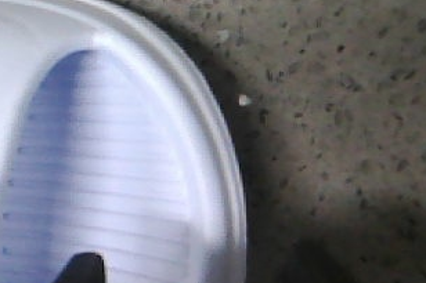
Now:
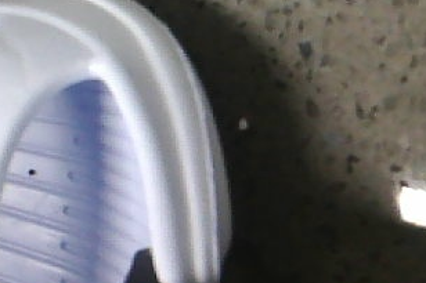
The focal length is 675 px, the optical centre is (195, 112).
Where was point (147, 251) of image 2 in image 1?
moved
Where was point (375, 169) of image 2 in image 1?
[283, 117]
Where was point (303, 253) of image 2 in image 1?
hidden
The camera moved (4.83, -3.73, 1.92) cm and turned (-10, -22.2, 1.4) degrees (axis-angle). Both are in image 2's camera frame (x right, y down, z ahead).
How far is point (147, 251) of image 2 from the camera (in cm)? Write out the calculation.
Match in image 1: it moved, so can't triangulate
Depth by eye ≈ 11.0 cm
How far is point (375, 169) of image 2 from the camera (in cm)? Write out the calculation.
Match in image 1: (283, 117)
Lens distortion: small
Without the rotation = (283, 117) rotated by (10, 22.2, -1.4) degrees = (582, -17)
Parallax in x = 582 - 375 = 207 px
Pixels from centre = 582 - 195 = 387 px
Depth = (focal length * move right - pixels from centre * move ahead) / parallax = (675 * 4.83 - 387 * 1.92) / 207 = (3260.25 - 743.04) / 207 = 2517.21 / 207 = 12.2 cm
